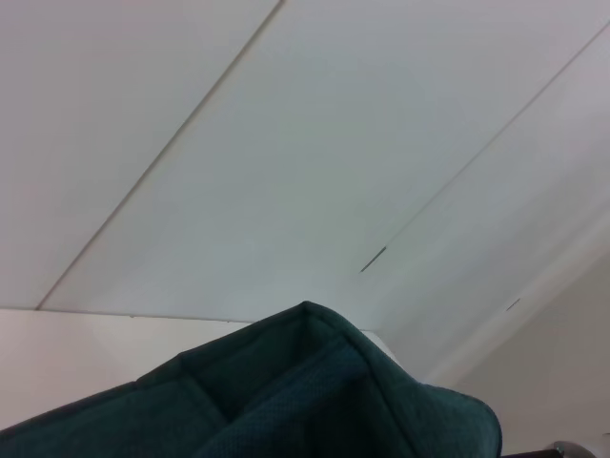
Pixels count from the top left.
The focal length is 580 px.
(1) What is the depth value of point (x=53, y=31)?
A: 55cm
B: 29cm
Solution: B
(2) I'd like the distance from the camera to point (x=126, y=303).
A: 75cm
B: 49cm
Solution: B
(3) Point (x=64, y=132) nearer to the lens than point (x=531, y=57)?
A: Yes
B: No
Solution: A
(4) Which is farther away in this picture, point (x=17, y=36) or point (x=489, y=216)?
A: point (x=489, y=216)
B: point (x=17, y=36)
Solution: A
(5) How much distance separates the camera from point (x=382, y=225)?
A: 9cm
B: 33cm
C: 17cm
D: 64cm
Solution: D
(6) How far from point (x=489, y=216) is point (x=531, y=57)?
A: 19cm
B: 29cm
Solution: B
